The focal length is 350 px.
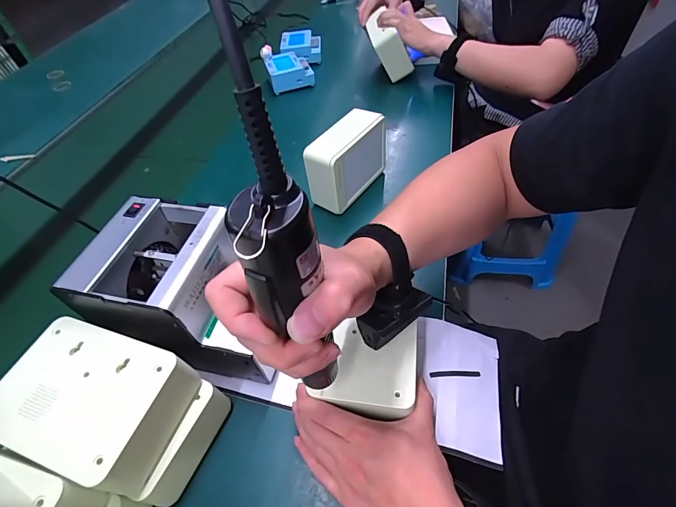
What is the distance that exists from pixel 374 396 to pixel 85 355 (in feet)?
0.84

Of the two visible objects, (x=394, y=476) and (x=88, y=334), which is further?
(x=88, y=334)

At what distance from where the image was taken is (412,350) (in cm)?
34.9

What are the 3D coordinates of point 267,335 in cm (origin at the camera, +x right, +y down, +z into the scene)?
(-3.8, 4.4, 19.1)

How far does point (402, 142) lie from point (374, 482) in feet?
1.81

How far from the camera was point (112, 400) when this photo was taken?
11.12 inches

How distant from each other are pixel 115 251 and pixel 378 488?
319mm

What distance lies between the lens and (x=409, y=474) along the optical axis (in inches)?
10.88

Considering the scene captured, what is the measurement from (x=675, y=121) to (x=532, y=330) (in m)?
1.15

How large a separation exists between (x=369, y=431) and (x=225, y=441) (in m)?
0.16

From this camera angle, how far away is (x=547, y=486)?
35.7 centimetres

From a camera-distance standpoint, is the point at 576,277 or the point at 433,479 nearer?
the point at 433,479

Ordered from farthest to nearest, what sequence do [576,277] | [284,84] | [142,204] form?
[576,277], [284,84], [142,204]

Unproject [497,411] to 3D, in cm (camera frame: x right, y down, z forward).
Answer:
(16.7, 16.6, 36.8)

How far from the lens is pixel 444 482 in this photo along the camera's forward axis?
0.28 m

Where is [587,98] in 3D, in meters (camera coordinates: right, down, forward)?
(0.195, -0.121, 0.275)

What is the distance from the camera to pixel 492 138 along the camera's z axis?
36.8 cm

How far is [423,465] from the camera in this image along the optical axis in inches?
11.07

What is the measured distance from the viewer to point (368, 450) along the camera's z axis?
294 millimetres

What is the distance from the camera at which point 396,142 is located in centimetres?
65.8

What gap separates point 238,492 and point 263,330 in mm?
240

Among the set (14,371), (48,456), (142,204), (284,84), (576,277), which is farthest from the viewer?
(576,277)
